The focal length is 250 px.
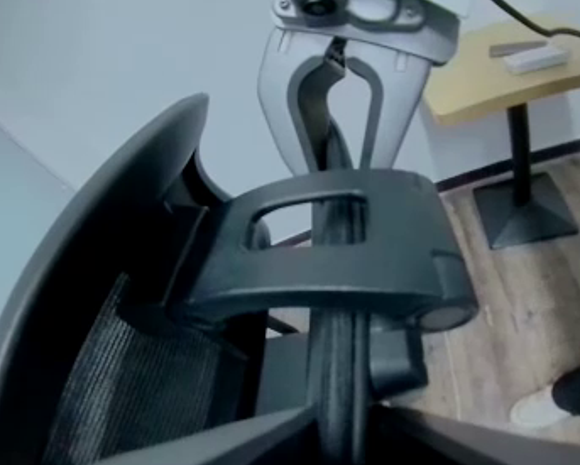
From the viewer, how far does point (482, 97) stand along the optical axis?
0.496m

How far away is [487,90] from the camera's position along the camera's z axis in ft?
1.638

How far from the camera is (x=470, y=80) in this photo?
0.562 meters

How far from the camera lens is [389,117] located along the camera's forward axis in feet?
0.483

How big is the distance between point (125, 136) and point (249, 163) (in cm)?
71.2

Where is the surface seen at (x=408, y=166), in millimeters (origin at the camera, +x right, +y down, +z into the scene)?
(633, -383, 1317)

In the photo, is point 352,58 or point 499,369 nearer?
point 352,58

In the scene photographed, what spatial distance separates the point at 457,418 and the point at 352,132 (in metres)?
1.345

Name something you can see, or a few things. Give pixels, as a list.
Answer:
- moulded plastic bracket [259, 269]

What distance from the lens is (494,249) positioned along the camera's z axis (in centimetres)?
96.1

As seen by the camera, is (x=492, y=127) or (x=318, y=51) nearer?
(x=318, y=51)

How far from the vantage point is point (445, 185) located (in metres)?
1.326

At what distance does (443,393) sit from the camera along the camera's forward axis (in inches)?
28.78

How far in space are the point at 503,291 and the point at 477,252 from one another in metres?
0.234

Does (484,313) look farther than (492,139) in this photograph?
No

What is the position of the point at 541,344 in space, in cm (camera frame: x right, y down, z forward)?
(94.0, 37.8, 61.3)

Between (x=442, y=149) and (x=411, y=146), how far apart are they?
0.169 metres

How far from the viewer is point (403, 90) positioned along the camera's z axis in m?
0.138
